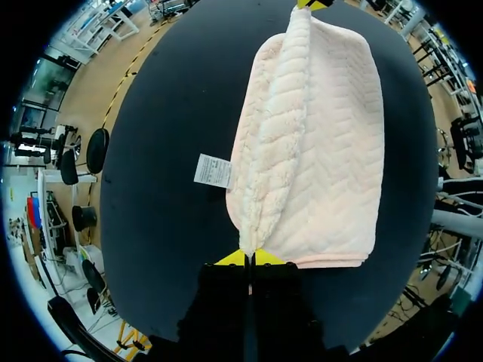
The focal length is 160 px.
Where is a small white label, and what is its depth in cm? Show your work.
Location: (213, 170)
Opposite edges: (196, 167), (229, 175)
Apparent span = sqrt((229 - 196)^2 + (175 - 167)^2) = 34 px
True span: about 3.8 cm
Distance = focal length * true span / apparent span = 160 * 3.8 / 34 = 17.9 cm
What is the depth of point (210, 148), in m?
0.191
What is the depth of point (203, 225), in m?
0.193
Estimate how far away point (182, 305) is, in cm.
19.3
